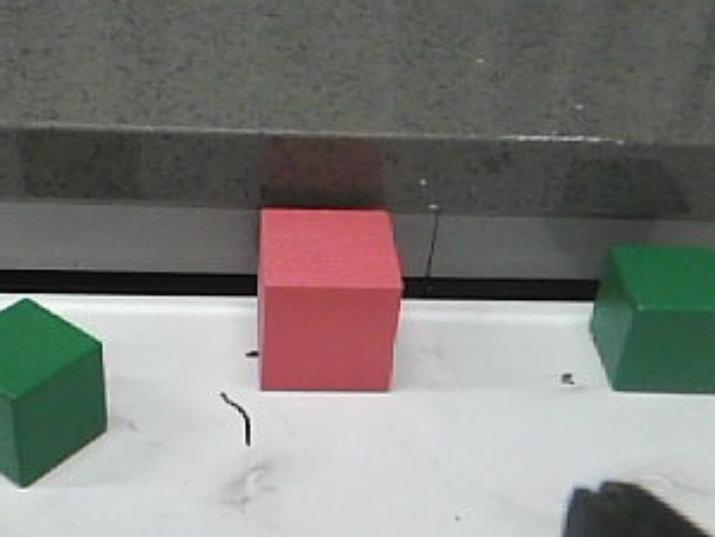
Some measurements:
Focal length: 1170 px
How far is the spot at pixel (x=585, y=220) from where the picture was taken (centimeters)? Leave out the unit.
57.3

In three-dimensional space, how far apart are the spot at pixel (x=585, y=220) and the spot at pixel (x=84, y=473) (centimeters)? Leave out the unit.
26.4

Compare the spot at pixel (x=480, y=526) with the spot at pixel (x=163, y=342): which one is closer to the camera?
spot at pixel (x=480, y=526)

distance from camera to the spot at pixel (x=67, y=418) (centimeters)? Leave out the unit.
47.0

